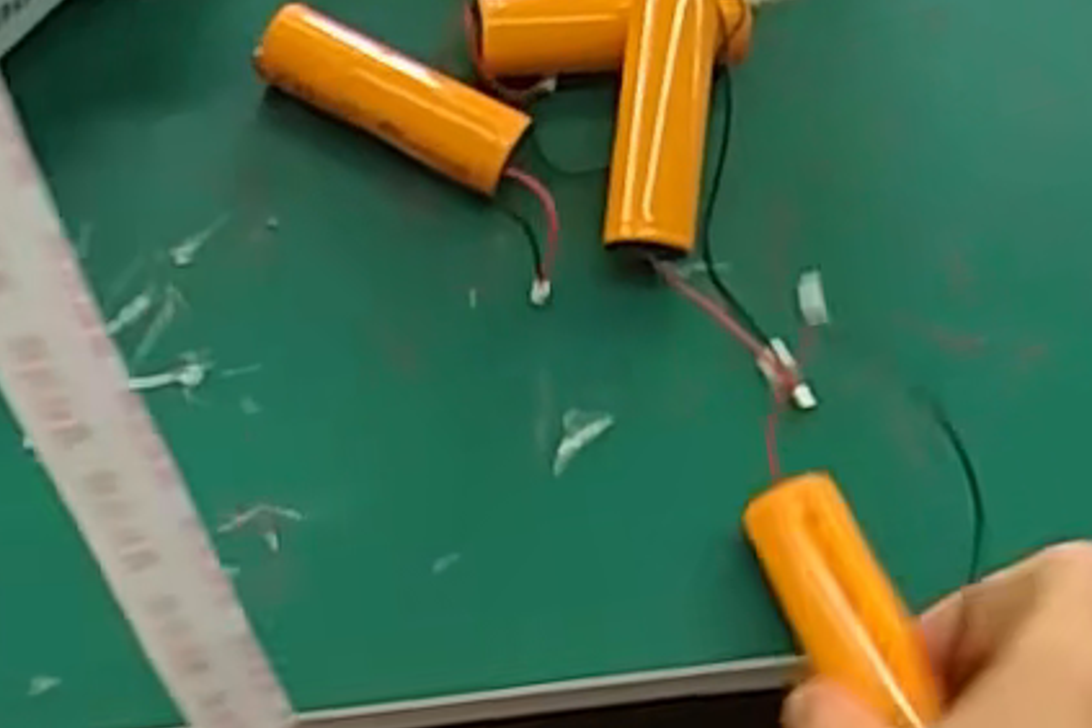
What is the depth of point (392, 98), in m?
0.376
